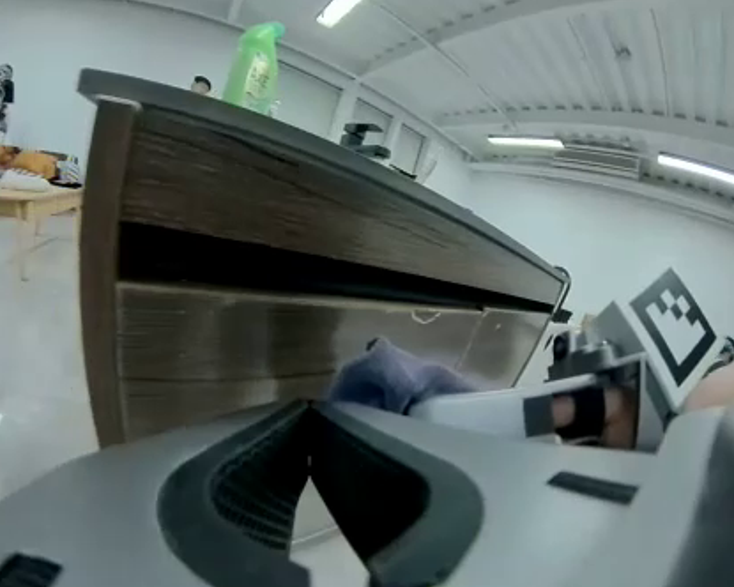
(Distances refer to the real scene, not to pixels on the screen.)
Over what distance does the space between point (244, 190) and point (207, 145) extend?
2.8 cm

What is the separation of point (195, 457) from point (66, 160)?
3848mm

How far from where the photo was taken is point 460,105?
361.8 cm

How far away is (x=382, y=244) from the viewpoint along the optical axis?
0.608ft

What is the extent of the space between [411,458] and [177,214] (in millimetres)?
130

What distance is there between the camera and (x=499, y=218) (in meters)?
4.972

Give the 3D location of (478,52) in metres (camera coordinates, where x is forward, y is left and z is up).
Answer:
(2.276, -1.368, 2.547)

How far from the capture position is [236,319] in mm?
141

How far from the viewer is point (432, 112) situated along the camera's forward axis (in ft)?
13.533

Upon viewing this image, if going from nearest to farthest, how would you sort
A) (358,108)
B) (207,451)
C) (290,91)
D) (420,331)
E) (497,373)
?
(207,451), (420,331), (497,373), (290,91), (358,108)

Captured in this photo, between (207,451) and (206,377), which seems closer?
(207,451)

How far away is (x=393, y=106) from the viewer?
3901mm

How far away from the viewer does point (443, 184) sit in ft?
16.380

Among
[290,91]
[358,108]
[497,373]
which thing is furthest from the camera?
[358,108]

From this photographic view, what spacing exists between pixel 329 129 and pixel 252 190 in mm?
4183

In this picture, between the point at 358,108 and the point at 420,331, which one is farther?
the point at 358,108

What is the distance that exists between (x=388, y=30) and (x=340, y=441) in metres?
3.711

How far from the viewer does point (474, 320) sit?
33.8 cm

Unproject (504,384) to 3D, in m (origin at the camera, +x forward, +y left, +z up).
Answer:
(0.585, -0.313, -0.203)

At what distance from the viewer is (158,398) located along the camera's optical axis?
0.127 m

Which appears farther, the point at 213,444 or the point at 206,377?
the point at 206,377

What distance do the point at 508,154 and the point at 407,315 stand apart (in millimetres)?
5822

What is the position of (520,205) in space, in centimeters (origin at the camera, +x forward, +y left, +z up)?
(466.2, -287.7, 153.4)
